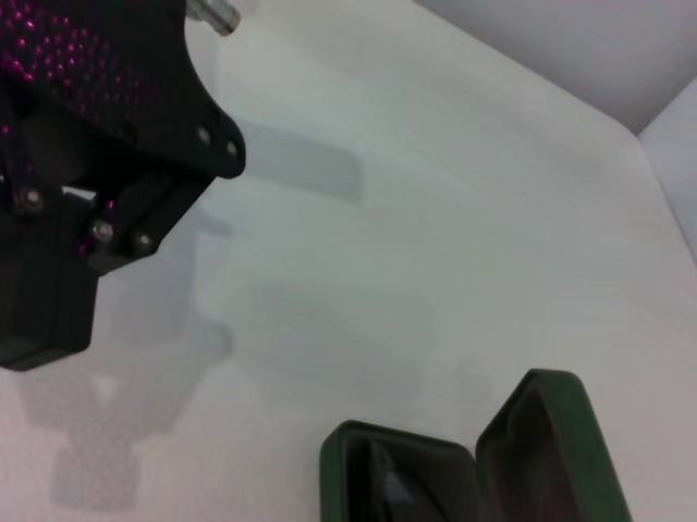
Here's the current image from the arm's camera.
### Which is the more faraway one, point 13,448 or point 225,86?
point 225,86

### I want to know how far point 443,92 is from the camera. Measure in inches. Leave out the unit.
20.9

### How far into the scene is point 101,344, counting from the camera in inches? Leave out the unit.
9.6

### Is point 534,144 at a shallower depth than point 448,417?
no

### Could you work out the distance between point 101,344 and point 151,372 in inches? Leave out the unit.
0.8

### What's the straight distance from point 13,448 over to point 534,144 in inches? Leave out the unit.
18.6

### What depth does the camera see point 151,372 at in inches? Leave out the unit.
9.8

